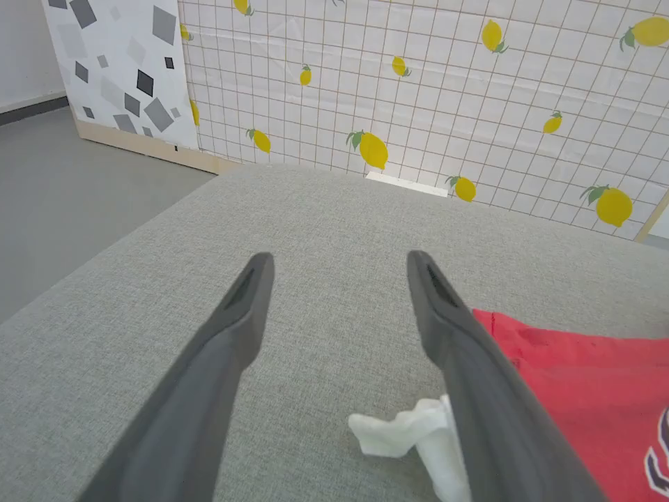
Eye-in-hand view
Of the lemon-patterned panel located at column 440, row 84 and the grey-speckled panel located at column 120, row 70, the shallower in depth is the lemon-patterned panel.
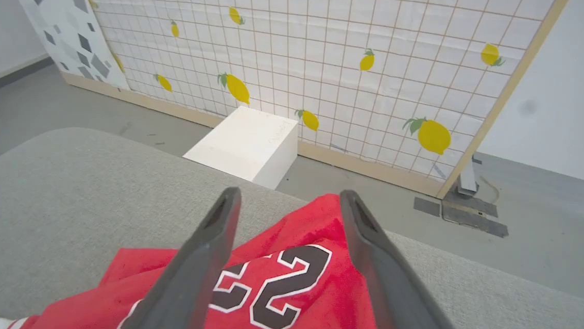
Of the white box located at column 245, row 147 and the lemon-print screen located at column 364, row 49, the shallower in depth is the lemon-print screen.
